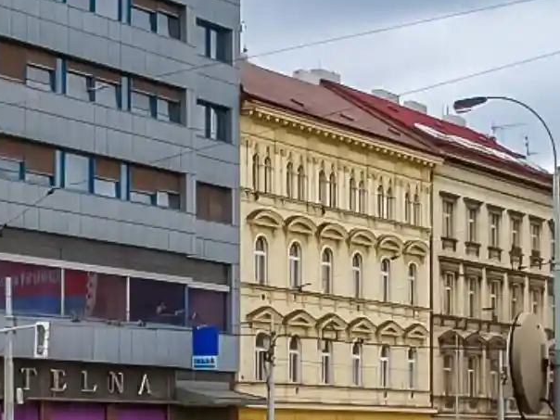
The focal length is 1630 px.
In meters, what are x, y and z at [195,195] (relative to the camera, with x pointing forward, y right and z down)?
(63.45, -3.28, -0.58)

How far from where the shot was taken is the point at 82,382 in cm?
5898

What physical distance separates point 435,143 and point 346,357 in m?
12.3

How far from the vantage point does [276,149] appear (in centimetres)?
6710

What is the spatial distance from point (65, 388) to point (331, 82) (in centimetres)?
2799

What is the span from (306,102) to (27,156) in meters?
19.2

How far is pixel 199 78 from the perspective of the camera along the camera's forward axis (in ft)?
210

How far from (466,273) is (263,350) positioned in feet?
63.0

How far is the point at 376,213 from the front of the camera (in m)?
72.8

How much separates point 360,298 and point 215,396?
36.0 ft

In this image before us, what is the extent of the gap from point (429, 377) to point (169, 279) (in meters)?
19.3

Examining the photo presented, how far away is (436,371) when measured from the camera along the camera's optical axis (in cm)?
7760

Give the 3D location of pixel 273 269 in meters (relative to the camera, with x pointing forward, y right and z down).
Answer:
(66.93, -0.29, 2.42)

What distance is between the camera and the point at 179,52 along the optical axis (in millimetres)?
63362

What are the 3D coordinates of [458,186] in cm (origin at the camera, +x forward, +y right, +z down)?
(7926, 839, -107)

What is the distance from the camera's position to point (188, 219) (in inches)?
2464

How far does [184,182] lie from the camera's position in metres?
63.2

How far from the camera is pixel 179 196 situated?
207 ft
